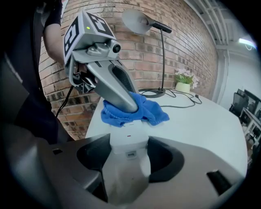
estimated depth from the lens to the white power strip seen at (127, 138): 7.7 cm
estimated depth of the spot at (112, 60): 10.5 cm
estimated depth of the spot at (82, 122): 40.1 cm
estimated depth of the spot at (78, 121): 38.4 cm
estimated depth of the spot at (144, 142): 7.3 cm
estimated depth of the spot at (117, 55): 10.5 cm
